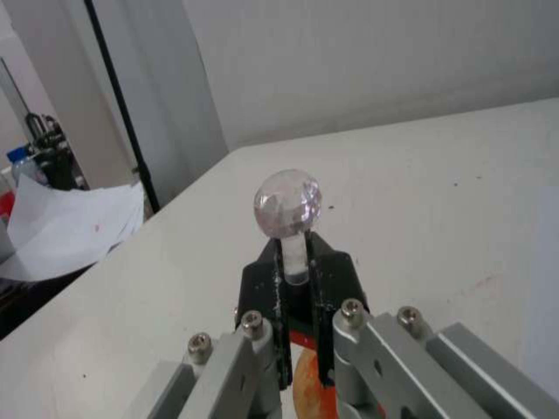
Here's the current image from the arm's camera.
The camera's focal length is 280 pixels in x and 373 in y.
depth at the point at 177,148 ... 79.4 centimeters.
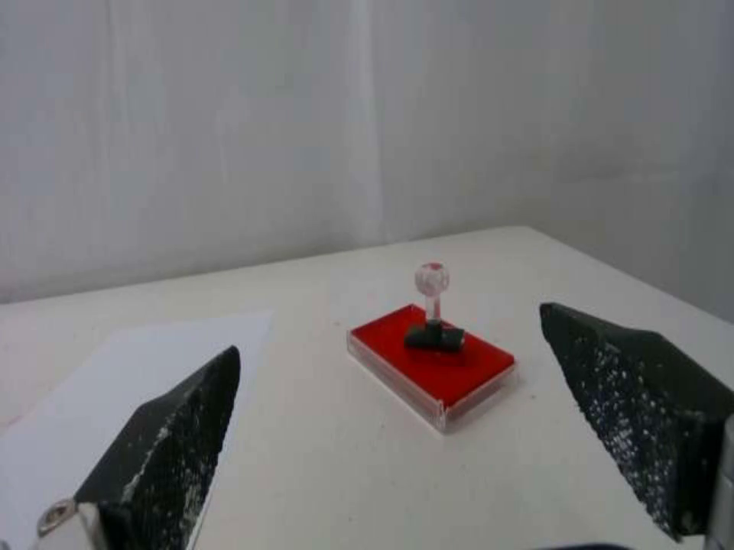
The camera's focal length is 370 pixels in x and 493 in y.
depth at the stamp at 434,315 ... 32.2 centimeters.
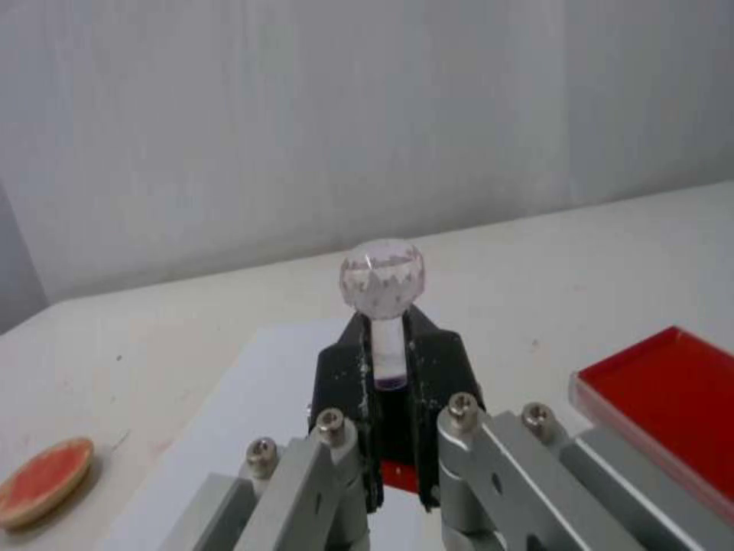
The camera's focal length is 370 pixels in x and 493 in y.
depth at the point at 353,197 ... 53.3 centimeters.
